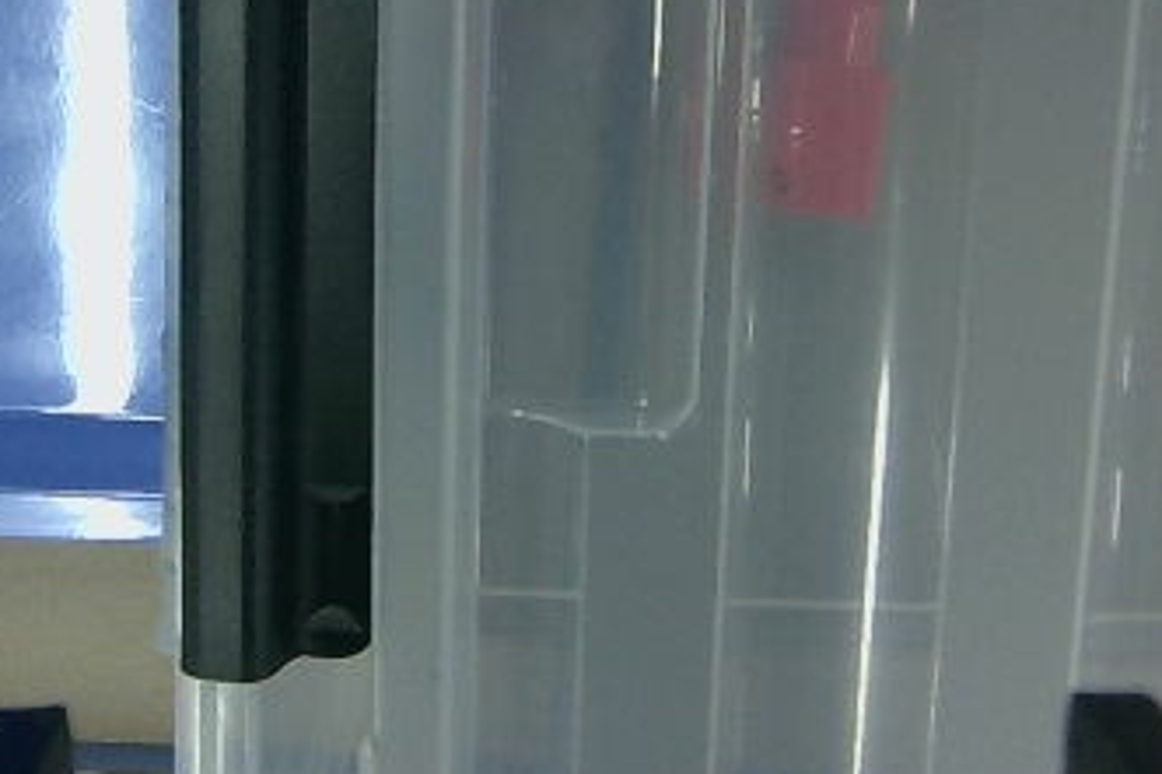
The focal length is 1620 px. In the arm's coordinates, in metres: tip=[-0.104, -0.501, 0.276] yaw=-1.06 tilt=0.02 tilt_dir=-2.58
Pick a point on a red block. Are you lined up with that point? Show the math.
Red block: pixel (824, 92)
Spot straight below the gripper: (486, 237)
Error right in the picture ≈ 0.087 m
Error up in the picture ≈ 0.036 m
Picture right, in the arm's axes = (cos(yaw), sin(yaw)) = (cos(-1.06), sin(-1.06)) = (0.489, -0.872)
Picture up, in the arm's axes = (-sin(yaw), cos(yaw)) = (0.872, 0.489)
Move = error right × picture right + error up × picture up = 0.087 × (0.489, -0.872) + 0.036 × (0.872, 0.489) = (0.074, -0.058) m
Goal = tip + move = (-0.104, -0.501) + (0.074, -0.058) = (-0.030, -0.559) m
Length of the move = √(0.074² + (-0.058)²) = 0.094 m
Lined up (within 0.02 m)? 0.094 ≥ 0.02, so no
